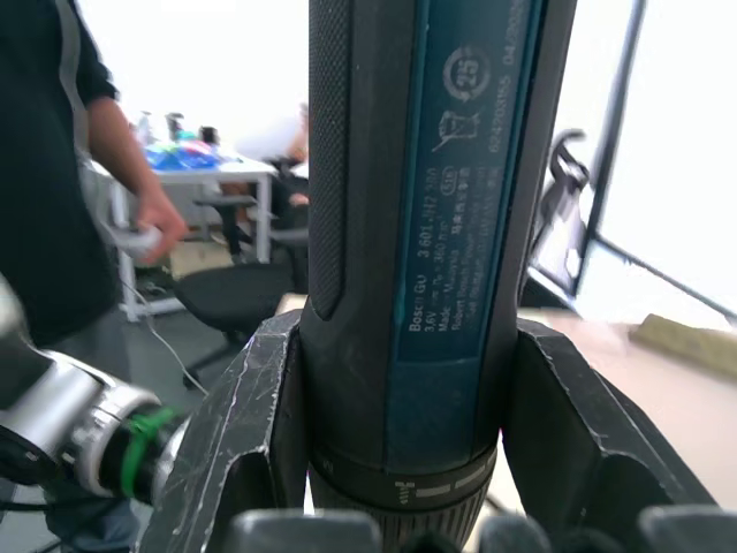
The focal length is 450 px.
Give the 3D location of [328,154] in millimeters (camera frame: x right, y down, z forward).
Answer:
(-6, -17, 62)

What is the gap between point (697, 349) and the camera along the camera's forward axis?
564 mm

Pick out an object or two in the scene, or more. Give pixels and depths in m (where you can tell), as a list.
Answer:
- barrel (427, 230): 0.060 m
- person (58, 174)

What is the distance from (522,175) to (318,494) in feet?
0.22

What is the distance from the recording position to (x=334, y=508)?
8.2cm

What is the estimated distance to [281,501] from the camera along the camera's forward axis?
0.06m

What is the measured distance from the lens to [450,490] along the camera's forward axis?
0.257 feet

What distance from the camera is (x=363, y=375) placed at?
0.226ft

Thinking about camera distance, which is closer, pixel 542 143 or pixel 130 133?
pixel 542 143

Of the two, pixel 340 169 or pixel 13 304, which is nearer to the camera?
pixel 340 169

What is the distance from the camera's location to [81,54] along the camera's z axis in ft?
1.99

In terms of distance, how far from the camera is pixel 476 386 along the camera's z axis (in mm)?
72

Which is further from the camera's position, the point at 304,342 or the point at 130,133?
the point at 130,133

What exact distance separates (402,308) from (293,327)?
2.4 cm

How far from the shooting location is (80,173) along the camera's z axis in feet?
2.04

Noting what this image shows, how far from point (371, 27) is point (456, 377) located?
50 mm

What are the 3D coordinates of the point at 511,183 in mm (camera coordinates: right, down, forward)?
(19, -12, 61)
